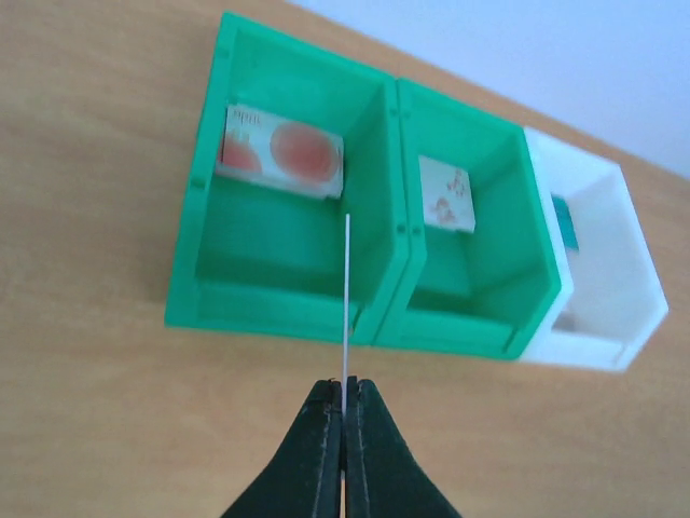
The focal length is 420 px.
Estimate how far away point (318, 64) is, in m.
0.277
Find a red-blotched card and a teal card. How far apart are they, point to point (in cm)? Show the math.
Red-blotched card: at (281, 157), depth ≈ 30.4 cm
Teal card: at (568, 226), depth ≈ 41.1 cm
Offset across the image ≈ 26.9 cm
Depth offset = 41.1 − 30.4 = 10.7 cm
Straight-line distance = √(offset across the image² + depth offset²) = √(26.9² + 10.7²) = 28.9 cm
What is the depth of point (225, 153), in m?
0.284
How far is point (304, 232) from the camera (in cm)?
30.7
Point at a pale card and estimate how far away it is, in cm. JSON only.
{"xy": [444, 194], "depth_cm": 35.2}
